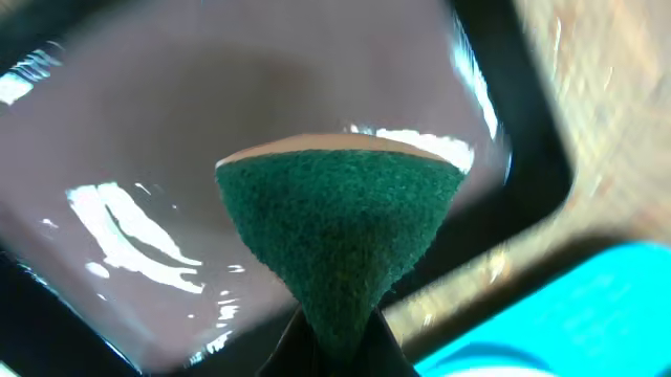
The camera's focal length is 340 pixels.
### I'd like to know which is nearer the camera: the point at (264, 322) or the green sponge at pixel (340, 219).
the green sponge at pixel (340, 219)

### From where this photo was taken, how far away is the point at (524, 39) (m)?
0.138 m

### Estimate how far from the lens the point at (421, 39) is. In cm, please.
16.7 cm

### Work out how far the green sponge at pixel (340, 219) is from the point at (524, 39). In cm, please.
12.2 cm

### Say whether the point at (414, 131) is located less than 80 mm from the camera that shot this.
no

